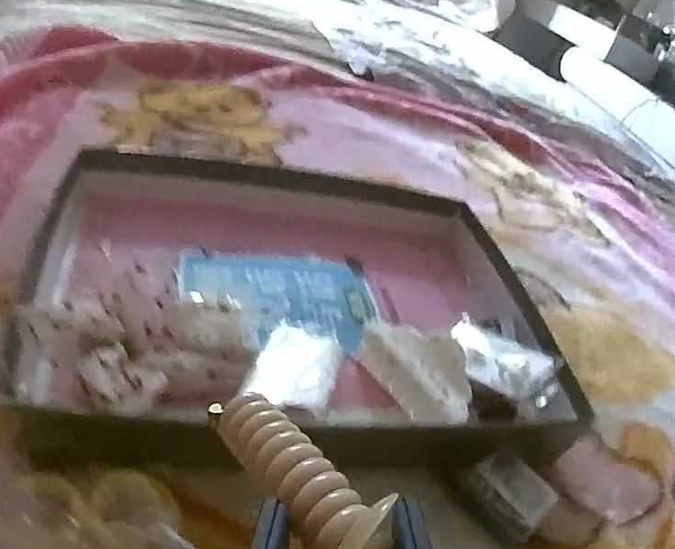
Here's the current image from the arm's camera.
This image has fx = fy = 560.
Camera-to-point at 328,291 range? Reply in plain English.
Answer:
The range from the camera to the point at 328,291 is 353 mm.
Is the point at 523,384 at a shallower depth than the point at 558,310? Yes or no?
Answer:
yes
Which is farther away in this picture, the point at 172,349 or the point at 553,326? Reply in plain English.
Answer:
Out of the point at 172,349 and the point at 553,326, the one further from the camera is the point at 553,326.
